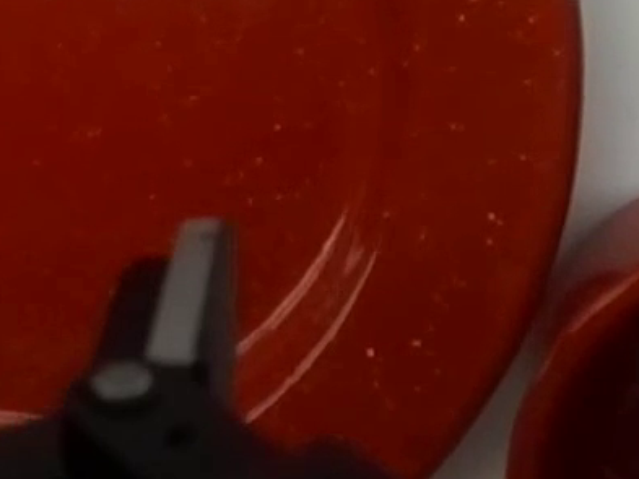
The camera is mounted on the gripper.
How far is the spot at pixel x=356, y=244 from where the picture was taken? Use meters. 0.266 meters from the camera.
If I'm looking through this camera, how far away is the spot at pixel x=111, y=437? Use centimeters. Estimated at 10.9 centimeters.
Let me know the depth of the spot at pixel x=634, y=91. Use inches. About 10.0 inches.
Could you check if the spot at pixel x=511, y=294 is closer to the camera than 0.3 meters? Yes
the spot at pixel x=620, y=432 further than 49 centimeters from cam No
